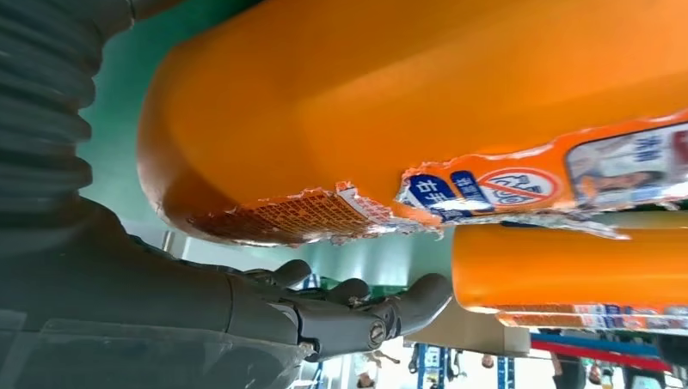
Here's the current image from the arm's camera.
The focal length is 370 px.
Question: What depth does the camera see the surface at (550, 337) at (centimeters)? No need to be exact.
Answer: 232 centimeters.

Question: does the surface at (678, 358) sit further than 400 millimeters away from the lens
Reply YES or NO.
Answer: YES.

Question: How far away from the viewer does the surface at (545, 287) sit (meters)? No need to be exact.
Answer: 0.25 meters.

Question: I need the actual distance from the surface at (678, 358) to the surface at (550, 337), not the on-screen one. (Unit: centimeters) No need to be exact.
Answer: 186 centimeters.

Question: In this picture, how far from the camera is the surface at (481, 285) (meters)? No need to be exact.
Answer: 0.27 meters.

